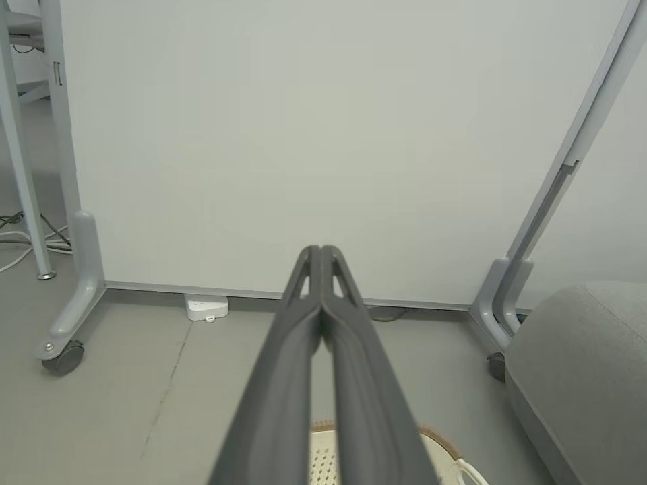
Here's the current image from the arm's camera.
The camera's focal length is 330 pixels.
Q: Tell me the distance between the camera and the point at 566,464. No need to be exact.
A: about 50 centimeters
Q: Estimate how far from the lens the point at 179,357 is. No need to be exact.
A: about 69 centimeters
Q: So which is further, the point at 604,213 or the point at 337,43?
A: the point at 604,213
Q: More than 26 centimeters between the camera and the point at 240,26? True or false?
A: true
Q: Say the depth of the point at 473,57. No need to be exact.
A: about 58 centimeters
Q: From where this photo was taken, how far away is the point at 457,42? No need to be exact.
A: about 56 centimeters
